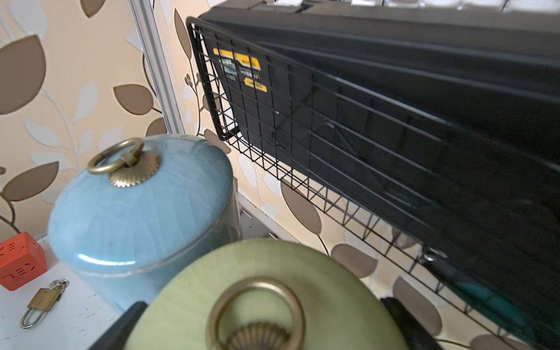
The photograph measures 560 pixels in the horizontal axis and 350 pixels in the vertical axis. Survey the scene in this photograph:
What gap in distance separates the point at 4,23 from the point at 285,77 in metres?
0.571

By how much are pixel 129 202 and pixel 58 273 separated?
548 millimetres

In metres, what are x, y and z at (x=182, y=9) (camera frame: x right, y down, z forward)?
(-0.173, -0.272, 0.443)

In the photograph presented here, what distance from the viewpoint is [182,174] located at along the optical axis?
0.107 meters

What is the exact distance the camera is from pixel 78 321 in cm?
41.4

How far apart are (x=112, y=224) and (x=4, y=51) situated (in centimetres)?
56.8

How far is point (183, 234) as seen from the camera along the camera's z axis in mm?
94

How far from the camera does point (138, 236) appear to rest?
0.302 ft

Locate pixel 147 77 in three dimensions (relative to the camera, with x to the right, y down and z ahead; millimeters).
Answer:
(-333, -229, 623)

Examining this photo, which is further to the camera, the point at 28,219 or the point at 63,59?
the point at 28,219

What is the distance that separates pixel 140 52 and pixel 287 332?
0.693m

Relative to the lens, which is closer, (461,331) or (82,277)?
(82,277)

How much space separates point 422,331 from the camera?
0.269 ft

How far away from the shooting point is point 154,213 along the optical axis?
3.78 inches

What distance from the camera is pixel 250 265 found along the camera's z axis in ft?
0.257

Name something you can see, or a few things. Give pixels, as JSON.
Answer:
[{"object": "brass ring knob", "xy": [214, 325]}]

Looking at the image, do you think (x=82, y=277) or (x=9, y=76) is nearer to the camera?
(x=82, y=277)

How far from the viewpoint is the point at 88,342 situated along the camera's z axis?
39.2 cm
